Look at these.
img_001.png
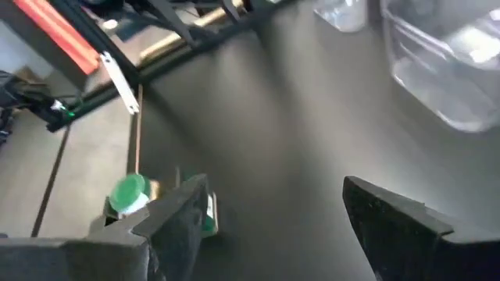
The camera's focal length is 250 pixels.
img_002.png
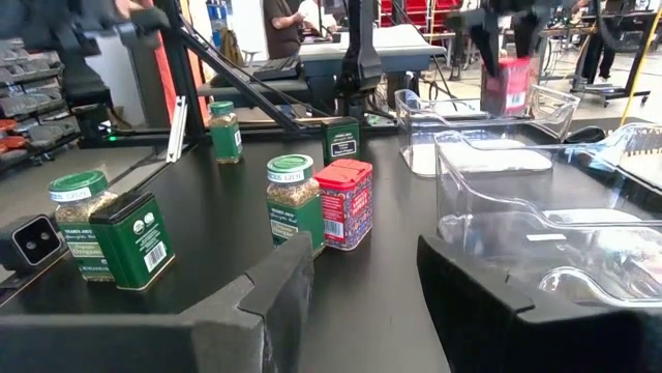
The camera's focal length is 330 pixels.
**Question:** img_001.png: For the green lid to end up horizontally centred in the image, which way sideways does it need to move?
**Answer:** right

